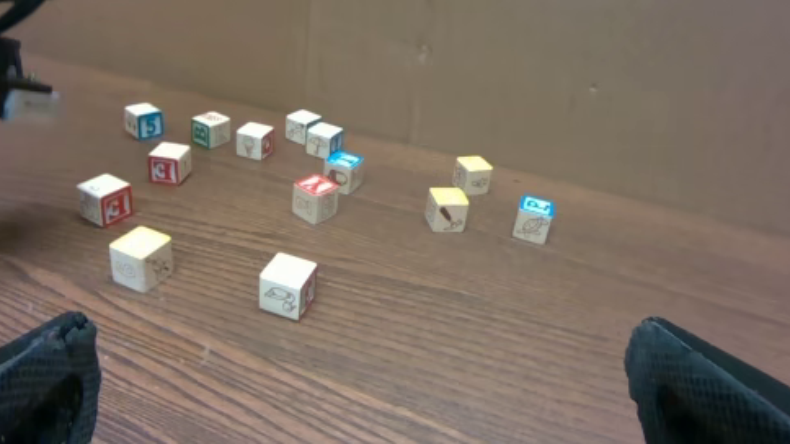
Relative to the end effector, the red-marked cube at pixel (317, 190) falls on the left.
The red-lettered cube at pixel (106, 193) lies ahead of the gripper tips, along the gripper axis, by 29.9 centimetres.
Lining my fingers up with the red-lettered cube at pixel (106, 193) takes a sideways move of 21.9 centimetres left.
The forward offset of the red-marked cube at pixel (317, 190) from the gripper's fingertips along the gripper's axis is 33.4 centimetres.
